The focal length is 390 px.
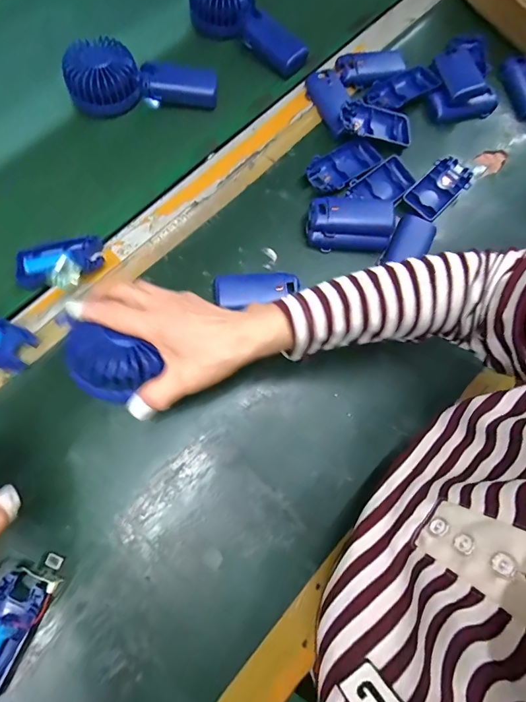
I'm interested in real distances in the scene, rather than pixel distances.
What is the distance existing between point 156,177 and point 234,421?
1.299ft

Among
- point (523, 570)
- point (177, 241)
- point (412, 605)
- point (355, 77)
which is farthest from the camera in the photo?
point (355, 77)

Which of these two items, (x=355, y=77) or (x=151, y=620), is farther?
(x=355, y=77)

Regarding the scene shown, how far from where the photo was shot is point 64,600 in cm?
33.5

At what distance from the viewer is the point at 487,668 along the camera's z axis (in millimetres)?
173

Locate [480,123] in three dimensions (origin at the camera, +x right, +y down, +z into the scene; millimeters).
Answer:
(291, -306, 533)

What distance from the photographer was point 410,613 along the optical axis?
0.225 metres

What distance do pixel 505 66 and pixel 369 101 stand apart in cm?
22.7

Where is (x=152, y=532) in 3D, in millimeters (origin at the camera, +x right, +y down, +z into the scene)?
(-102, 167, 354)

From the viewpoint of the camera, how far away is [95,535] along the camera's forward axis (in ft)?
1.146

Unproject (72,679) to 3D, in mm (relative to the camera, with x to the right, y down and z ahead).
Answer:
(-160, 275, 319)

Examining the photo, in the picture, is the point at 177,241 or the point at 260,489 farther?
the point at 177,241

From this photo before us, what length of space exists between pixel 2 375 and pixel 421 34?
738 mm

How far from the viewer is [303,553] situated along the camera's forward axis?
360 millimetres

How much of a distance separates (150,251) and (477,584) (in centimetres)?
39.7

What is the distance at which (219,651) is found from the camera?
0.334 metres

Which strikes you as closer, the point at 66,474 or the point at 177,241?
the point at 66,474

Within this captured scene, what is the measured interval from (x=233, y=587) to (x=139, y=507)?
0.366 feet

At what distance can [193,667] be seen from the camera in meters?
0.329

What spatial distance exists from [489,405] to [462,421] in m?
0.021

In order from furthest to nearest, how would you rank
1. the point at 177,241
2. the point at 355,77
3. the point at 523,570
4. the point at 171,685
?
the point at 355,77
the point at 177,241
the point at 171,685
the point at 523,570

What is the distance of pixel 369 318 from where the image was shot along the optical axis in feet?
1.054

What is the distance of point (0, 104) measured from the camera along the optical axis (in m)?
0.484
